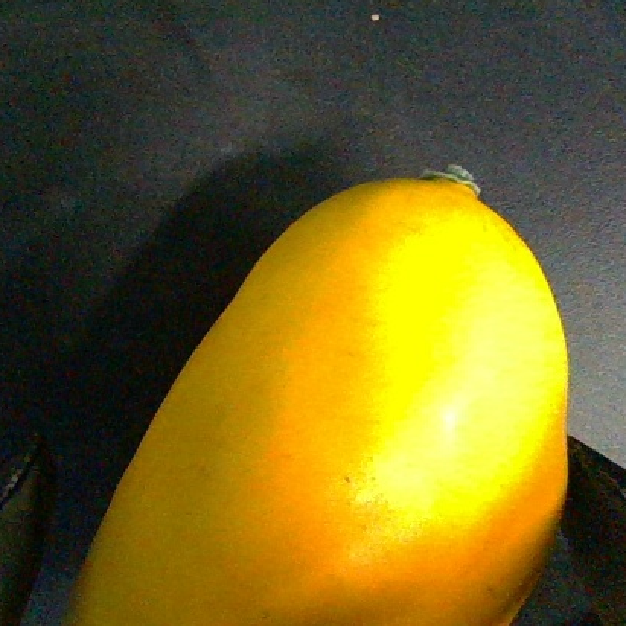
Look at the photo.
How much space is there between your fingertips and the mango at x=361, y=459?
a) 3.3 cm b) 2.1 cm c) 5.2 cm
a
